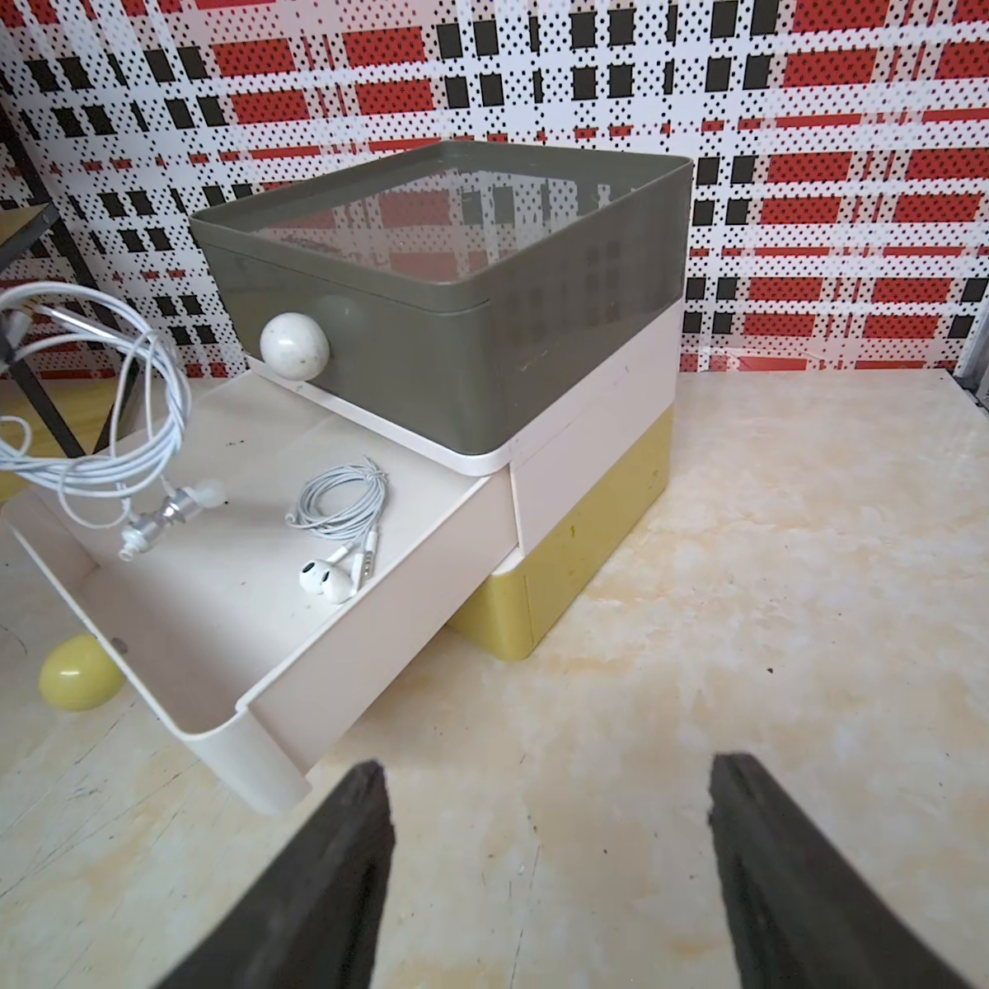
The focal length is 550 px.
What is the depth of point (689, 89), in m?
0.46
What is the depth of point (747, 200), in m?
0.51
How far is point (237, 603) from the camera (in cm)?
28.2
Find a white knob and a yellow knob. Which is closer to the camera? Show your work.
White knob: at (297, 352), depth ≈ 25.1 cm
Yellow knob: at (77, 681), depth ≈ 22.4 cm
Comparison: 22.4 < 25.1
Answer: yellow knob
